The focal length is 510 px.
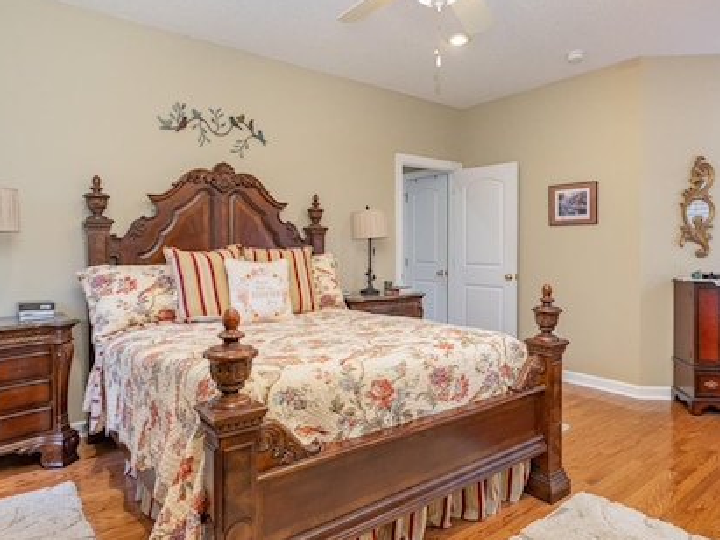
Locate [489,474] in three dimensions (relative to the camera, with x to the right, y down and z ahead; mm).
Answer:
(559, 868, 2143)

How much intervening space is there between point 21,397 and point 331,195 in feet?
8.39

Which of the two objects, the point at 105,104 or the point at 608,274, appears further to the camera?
the point at 608,274

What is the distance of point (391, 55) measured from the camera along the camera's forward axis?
12.7 ft

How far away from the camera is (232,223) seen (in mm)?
3802

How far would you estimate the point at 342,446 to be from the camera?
1.76m

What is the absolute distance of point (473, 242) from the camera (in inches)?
201

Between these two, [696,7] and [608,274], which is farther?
[608,274]

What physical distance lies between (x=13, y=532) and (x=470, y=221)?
418cm

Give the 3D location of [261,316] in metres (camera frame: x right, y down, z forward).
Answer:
(-0.57, 0.27, 3.07)

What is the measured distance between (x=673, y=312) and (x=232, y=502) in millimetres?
3669

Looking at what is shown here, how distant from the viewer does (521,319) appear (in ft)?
15.8

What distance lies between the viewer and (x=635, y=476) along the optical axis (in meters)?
2.56

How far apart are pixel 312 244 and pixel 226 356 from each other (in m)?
2.84

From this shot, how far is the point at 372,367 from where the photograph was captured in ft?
6.15

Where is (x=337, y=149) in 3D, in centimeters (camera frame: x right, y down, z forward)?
(-18, -106, 445)

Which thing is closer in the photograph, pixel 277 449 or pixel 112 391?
pixel 277 449

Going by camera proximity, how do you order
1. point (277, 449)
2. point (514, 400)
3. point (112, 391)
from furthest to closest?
point (112, 391), point (514, 400), point (277, 449)

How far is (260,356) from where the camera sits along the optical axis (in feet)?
6.41

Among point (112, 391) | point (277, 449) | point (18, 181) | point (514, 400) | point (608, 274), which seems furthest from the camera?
point (608, 274)

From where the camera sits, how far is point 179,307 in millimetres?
3008

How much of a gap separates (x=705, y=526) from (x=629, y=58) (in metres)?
3.33

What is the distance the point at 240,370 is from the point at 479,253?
3.93 metres
